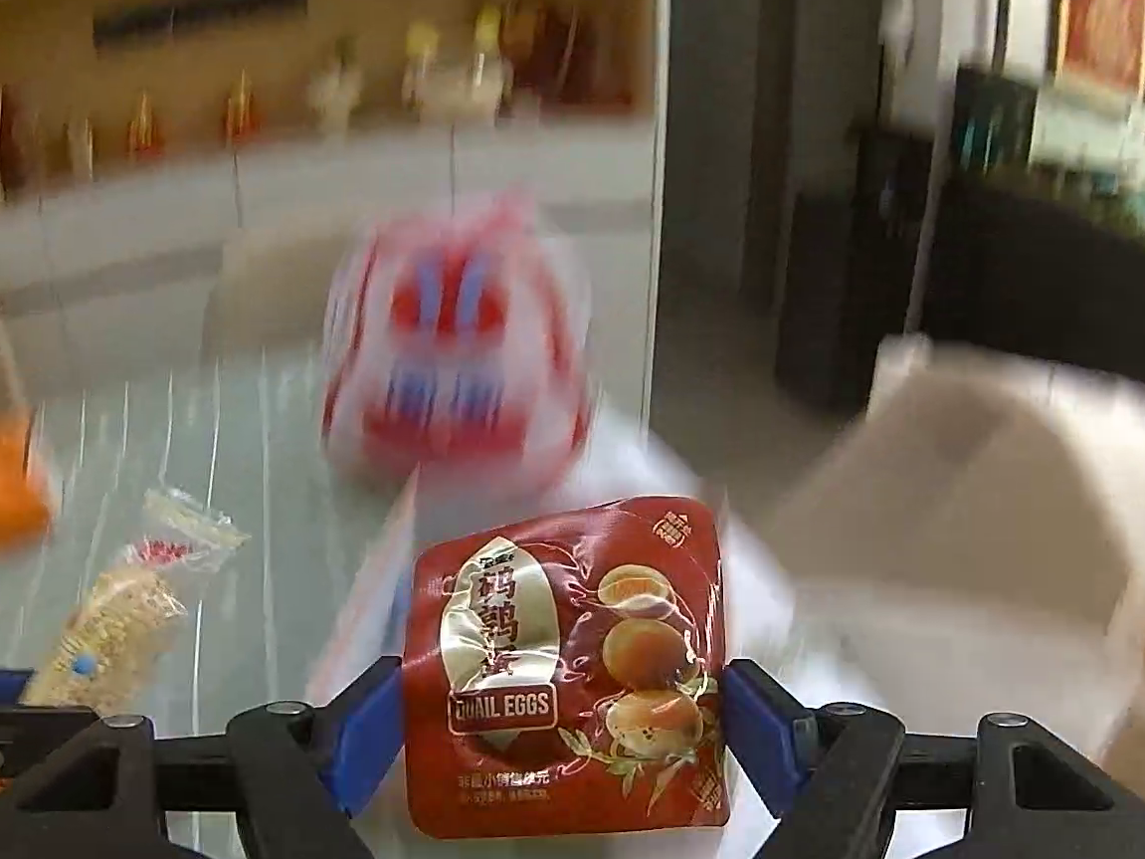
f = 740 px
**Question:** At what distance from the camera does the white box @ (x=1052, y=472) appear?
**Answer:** approx. 457 mm

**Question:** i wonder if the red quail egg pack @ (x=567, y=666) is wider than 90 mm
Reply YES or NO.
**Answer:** NO

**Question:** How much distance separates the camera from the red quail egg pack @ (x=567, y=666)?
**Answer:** approx. 128 mm

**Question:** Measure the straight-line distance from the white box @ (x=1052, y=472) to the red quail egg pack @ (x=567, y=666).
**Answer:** approx. 487 mm

